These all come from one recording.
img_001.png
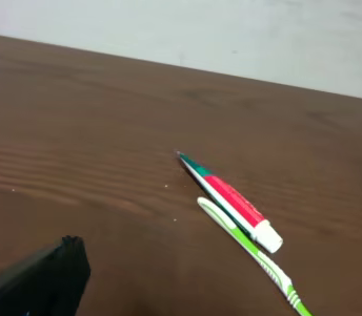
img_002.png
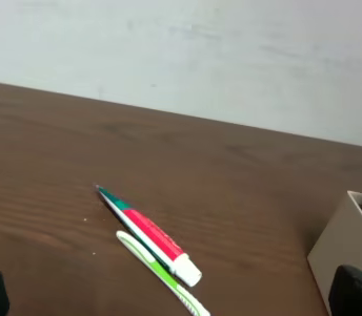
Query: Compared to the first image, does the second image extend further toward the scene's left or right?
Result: Right.
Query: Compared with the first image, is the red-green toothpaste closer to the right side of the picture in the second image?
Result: No.
